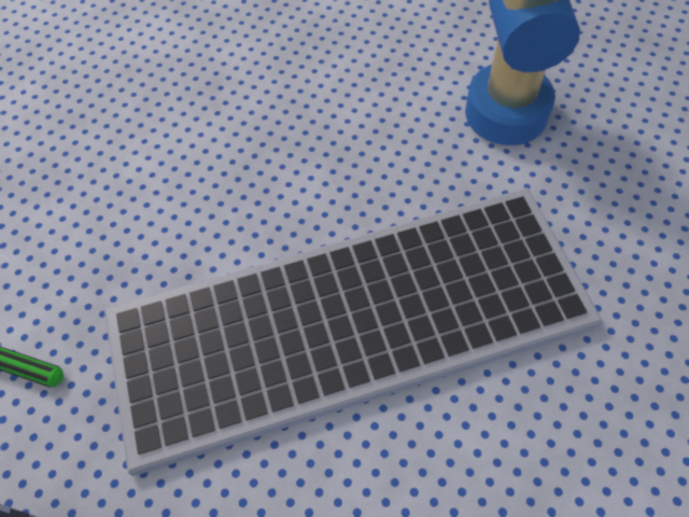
Camera-to-pixel <354, 304> range?
around 0.499 m

What's the depth of pixel <326, 281> in this frame?
around 0.510 m

I'd like the distance from the camera to pixel <530, 18>.
around 0.472 m

Which is farther from the spot the photo was taken from, pixel <437, 196> or pixel <244, 406>?
pixel <437, 196>

What depth does the camera see pixel <313, 73> at?
around 0.643 m

